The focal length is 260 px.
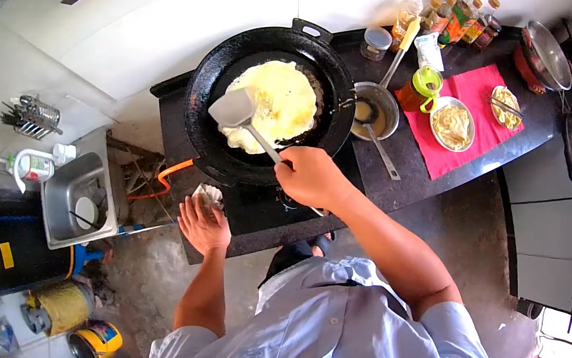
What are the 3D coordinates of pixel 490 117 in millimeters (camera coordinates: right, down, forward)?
(710, -200, 652)

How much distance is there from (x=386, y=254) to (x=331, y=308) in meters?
0.112

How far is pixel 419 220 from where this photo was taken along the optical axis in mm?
1275

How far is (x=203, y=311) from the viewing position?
39.1 centimetres

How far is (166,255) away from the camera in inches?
56.16

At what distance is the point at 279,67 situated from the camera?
0.558 metres

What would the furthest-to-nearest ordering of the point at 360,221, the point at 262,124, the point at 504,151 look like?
the point at 504,151
the point at 262,124
the point at 360,221

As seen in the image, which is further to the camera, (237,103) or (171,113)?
(171,113)

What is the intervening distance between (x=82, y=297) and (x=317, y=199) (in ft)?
5.814

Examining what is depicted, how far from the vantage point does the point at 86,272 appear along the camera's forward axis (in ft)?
4.399

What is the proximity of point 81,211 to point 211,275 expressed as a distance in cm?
78.3

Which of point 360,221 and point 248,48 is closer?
point 360,221

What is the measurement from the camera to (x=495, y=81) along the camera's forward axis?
661 mm

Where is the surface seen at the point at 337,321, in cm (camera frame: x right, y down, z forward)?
(7.1, 19.7, 30.9)

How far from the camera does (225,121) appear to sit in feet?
1.718

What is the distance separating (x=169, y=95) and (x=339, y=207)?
2.034ft

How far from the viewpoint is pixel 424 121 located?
671 millimetres

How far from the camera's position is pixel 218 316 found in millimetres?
404

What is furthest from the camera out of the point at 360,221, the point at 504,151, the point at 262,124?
the point at 504,151

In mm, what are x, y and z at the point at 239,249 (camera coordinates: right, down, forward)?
(-123, 188, 653)

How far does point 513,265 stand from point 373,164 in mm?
1715

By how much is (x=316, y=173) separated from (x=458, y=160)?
0.576 metres

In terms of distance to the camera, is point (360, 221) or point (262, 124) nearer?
point (360, 221)
